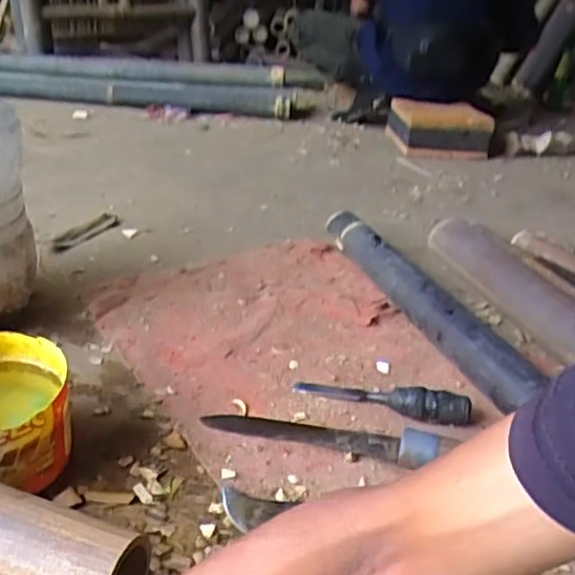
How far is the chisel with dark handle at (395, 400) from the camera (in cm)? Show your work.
Endpoints: (294, 383), (473, 412)
True size ~ 21.2 cm
Size in the image = sqrt((473 - 294)**2 + (412 - 383)**2) = 181 px
Focal length ~ 640 px
Depth = focal length * true size / size in the image = 640 * 21.2 / 181 = 75.0 cm
